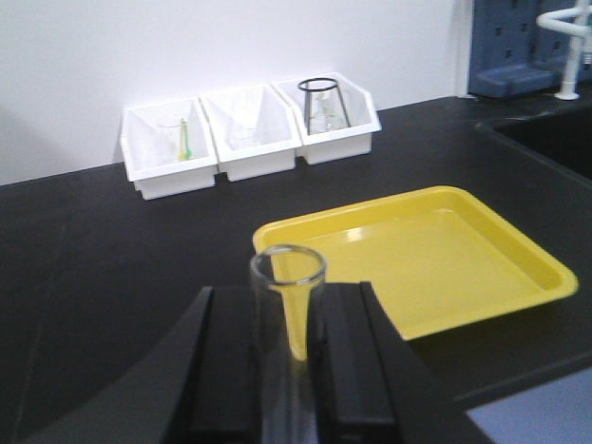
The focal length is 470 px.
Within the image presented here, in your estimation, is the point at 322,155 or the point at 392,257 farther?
the point at 322,155

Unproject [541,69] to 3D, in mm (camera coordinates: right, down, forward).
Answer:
(587, -366, 1137)

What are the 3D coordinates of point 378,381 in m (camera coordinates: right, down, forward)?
(0.015, 0.028, 0.085)

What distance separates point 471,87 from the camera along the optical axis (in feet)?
3.781

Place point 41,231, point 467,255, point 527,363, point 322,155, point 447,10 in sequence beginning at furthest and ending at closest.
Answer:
point 447,10 → point 322,155 → point 41,231 → point 467,255 → point 527,363

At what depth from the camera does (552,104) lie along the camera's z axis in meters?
1.066

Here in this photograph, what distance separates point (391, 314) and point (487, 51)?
833mm

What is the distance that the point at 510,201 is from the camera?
74.8cm

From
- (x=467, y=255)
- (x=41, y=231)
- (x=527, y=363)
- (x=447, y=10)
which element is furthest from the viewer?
(x=447, y=10)

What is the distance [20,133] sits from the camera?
938mm

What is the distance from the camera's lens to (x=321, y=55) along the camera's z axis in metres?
1.039

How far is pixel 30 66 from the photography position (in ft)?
2.895

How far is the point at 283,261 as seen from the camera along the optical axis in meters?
0.112

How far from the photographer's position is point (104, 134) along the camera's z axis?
98.7 centimetres

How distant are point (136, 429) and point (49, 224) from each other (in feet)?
2.817

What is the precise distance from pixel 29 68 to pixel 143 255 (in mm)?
474

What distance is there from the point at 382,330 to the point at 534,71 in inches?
48.33

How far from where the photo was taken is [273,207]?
0.799 m

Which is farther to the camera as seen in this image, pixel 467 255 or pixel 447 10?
pixel 447 10

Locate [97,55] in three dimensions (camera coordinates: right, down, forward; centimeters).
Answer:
(-39.0, -32.7, 90.6)

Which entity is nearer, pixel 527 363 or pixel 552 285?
pixel 527 363

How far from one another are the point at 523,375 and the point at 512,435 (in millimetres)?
70

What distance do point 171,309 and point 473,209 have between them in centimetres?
44.4
